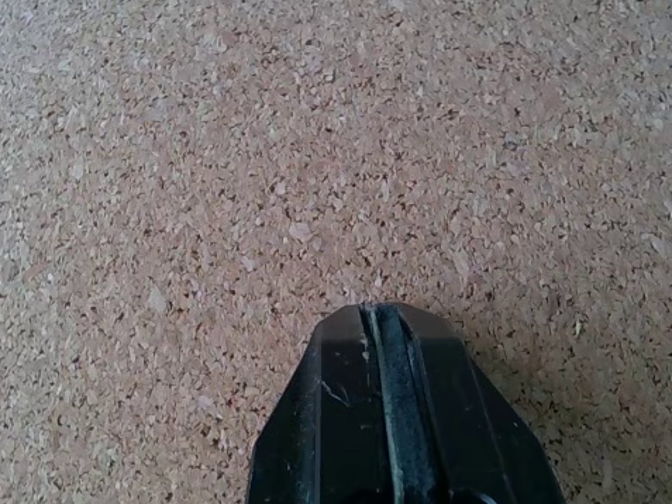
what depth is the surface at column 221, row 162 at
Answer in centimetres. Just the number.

12.1

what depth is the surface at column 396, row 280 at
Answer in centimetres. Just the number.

10.8

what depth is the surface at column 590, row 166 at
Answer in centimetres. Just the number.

10.9

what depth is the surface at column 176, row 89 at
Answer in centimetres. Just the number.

12.9

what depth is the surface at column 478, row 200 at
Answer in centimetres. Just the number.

11.0

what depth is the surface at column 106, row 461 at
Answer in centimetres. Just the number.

10.5

